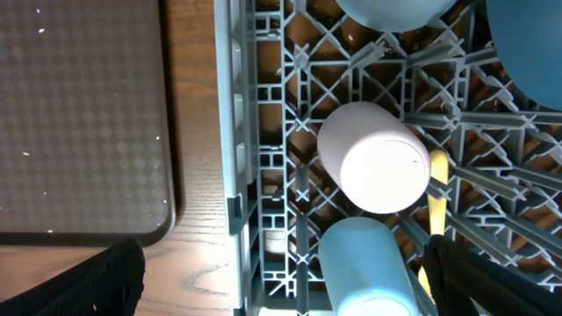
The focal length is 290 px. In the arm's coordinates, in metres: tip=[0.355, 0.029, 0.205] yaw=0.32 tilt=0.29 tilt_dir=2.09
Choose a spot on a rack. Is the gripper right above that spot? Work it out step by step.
Rack: pixel (262, 175)
Going straight down, the gripper lands at: (291, 163)
Offset right in the picture ≈ -0.030 m
Offset up in the picture ≈ -0.014 m
Picture right, in the arm's axes = (cos(yaw), sin(yaw)) = (cos(0.32), sin(0.32)) = (0.949, 0.315)
Picture up, in the arm's axes = (-sin(yaw), cos(yaw)) = (-0.315, 0.949)
Move = offset right · picture right + offset up · picture up = -0.030 · (0.949, 0.315) + (-0.014) · (-0.315, 0.949) = (-0.024, -0.023) m
New position = tip + move = (0.355, 0.029) + (-0.024, -0.023) = (0.331, 0.006) m
Length of the move = √((-0.024)² + (-0.023)²) = 0.033 m
Lined up (within 0.02 m)? 0.033 ≥ 0.02, so no
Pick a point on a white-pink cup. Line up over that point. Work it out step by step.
White-pink cup: pixel (378, 158)
Going straight down, the gripper lands at: (291, 163)
Offset right in the picture ≈ 0.055 m
Offset up in the picture ≈ 0.023 m
Picture right, in the arm's axes = (cos(yaw), sin(yaw)) = (cos(0.32), sin(0.32)) = (0.949, 0.315)
Picture up, in the arm's axes = (-sin(yaw), cos(yaw)) = (-0.315, 0.949)
Move = offset right · picture right + offset up · picture up = 0.055 · (0.949, 0.315) + 0.023 · (-0.315, 0.949) = (0.045, 0.039) m
New position = tip + move = (0.355, 0.029) + (0.045, 0.039) = (0.400, 0.068) m
Length of the move = √(0.045² + 0.039²) = 0.060 m
Lined up to begin with (within 0.02 m)? 0.060 ≥ 0.02, so no
